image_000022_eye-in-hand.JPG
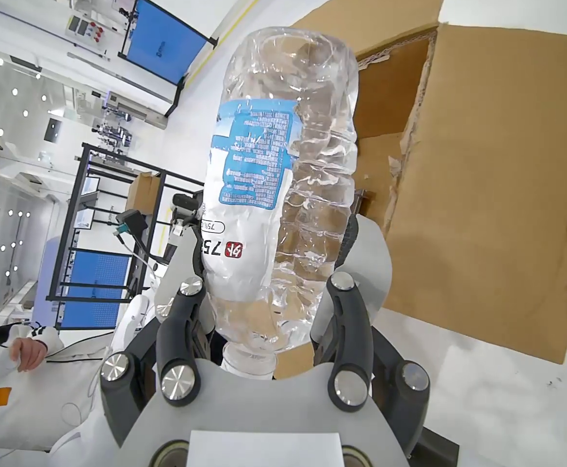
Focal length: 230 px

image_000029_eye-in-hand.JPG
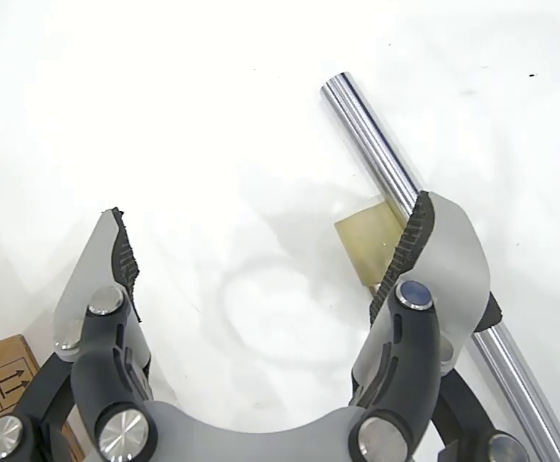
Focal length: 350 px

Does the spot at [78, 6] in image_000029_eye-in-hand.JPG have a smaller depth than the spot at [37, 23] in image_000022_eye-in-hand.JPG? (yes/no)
yes
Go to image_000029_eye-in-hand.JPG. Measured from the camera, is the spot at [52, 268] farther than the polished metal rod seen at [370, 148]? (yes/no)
yes
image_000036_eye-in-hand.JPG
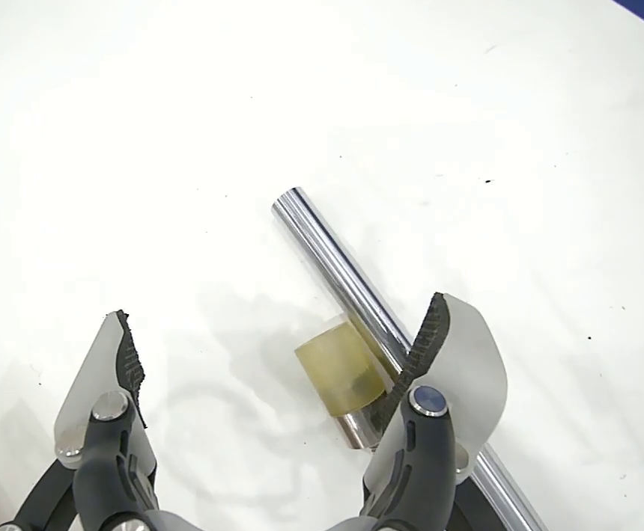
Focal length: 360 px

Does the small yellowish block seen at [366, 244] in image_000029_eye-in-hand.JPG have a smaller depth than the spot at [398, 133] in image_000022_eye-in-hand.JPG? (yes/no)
yes
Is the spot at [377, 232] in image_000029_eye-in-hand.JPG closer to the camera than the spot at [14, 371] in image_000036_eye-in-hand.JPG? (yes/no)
yes
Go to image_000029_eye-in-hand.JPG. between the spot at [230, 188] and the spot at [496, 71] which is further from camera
the spot at [230, 188]
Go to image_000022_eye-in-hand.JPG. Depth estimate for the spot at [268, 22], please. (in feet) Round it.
7ft
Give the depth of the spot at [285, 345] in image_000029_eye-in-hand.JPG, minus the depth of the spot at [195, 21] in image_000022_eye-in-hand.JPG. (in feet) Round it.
-9ft
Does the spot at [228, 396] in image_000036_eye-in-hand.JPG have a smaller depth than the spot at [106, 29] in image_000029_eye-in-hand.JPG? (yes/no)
yes
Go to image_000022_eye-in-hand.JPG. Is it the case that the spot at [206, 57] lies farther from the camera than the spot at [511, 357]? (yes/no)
yes
